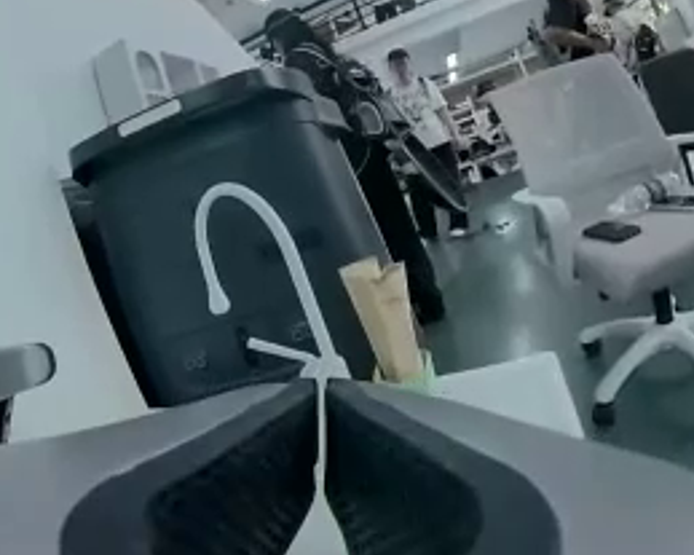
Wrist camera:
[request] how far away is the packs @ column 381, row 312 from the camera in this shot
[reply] 43.9 cm
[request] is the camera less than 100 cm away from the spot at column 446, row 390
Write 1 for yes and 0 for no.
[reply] 1
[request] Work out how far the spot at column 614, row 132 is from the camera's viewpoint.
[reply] 99.6 cm
